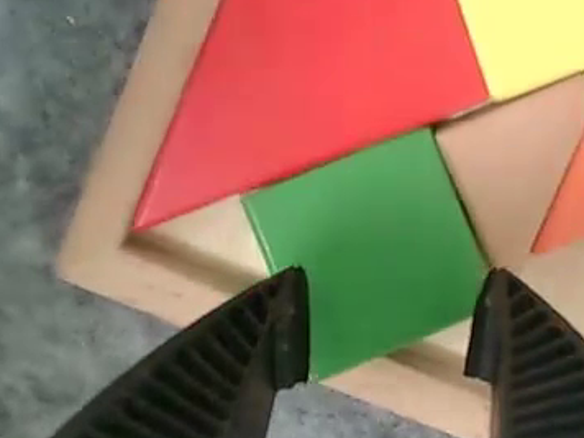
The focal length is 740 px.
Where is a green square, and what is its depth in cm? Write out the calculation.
Location: (368, 223)
Edge pixels: (334, 161), (407, 343)
Apparent size = sqrt((407 - 334)^2 + (343 - 161)^2) = 196 px
Actual size: about 3.8 cm
Depth = focal length * actual size / apparent size = 740 * 3.8 / 196 = 14.3 cm
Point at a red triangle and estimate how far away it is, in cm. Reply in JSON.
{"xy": [310, 28], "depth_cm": 13.1}
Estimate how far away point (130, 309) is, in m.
0.151
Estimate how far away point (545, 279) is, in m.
0.148
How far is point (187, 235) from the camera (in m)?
0.146
